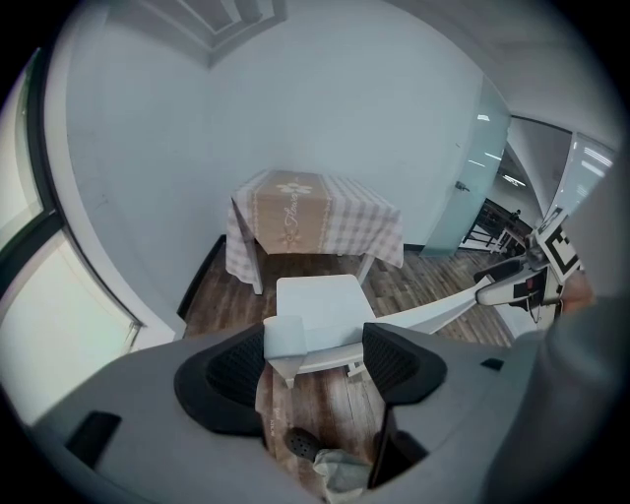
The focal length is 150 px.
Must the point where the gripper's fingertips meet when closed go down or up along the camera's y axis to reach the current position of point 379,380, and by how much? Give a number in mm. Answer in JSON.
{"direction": "down", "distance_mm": 23}

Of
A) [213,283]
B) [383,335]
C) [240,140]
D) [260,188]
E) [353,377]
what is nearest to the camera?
[383,335]

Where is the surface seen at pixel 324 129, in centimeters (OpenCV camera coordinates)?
(4.8, -85.0, 86.7)

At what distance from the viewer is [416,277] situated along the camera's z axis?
1.39m

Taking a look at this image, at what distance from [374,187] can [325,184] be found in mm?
608

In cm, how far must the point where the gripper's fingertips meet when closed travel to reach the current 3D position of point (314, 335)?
2.0

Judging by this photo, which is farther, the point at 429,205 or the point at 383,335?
the point at 429,205

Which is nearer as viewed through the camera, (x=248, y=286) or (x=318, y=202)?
(x=318, y=202)

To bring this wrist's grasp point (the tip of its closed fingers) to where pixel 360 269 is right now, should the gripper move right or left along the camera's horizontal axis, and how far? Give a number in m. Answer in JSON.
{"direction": "right", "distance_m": 0.278}

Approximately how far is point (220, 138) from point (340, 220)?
103.2 cm

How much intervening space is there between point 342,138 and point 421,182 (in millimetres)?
885

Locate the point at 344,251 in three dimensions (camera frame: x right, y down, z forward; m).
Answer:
(0.141, 0.002, 0.777)

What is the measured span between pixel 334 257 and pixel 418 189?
108.5cm

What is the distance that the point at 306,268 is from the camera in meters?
1.28

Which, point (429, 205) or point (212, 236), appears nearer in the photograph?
point (212, 236)

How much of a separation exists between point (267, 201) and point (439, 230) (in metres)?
1.91

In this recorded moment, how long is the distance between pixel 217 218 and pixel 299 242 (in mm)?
940

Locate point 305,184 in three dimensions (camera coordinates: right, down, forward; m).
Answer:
(-0.062, -0.351, 0.742)

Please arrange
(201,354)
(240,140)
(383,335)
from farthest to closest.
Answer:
(240,140) > (383,335) > (201,354)

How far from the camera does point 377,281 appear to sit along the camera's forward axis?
50.44 inches

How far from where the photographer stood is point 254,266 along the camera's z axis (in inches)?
31.36

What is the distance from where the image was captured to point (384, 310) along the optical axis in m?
1.05

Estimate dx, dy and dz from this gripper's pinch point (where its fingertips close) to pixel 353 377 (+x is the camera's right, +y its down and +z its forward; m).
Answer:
(0.194, 0.648, 0.556)

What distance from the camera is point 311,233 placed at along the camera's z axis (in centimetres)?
68.9

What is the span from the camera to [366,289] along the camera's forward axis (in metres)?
1.18

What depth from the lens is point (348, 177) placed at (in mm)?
1104

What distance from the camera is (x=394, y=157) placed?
3.379 ft
